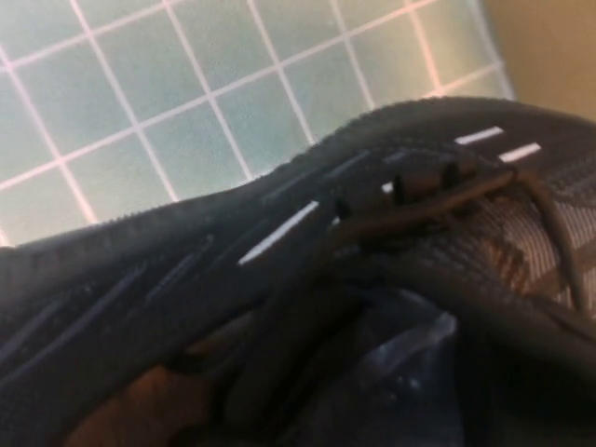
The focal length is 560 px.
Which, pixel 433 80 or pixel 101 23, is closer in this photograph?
pixel 101 23

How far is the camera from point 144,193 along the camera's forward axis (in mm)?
330

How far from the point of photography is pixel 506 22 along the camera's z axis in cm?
39.2

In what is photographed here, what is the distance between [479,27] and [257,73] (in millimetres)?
161

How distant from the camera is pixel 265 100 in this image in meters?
0.35

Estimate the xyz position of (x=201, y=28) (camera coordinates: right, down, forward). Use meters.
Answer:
(-0.057, -0.125, 0.343)

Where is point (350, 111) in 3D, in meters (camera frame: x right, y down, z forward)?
(0.035, -0.081, 0.369)

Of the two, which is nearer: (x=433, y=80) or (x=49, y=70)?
(x=49, y=70)

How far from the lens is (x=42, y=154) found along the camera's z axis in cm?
31.5

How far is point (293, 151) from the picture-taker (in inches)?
14.06

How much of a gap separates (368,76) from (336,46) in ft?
0.09

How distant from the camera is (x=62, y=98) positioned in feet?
1.05

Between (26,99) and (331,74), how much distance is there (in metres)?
0.18

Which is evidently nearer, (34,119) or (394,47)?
(34,119)

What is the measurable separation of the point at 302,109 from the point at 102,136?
12.2 cm

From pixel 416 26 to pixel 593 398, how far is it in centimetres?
34.8

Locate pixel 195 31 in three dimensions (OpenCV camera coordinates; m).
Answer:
(-0.061, -0.123, 0.342)

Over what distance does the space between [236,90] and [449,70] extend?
0.15 m

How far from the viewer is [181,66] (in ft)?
1.11

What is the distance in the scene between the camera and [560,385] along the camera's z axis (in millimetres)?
83

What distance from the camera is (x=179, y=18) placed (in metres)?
0.34
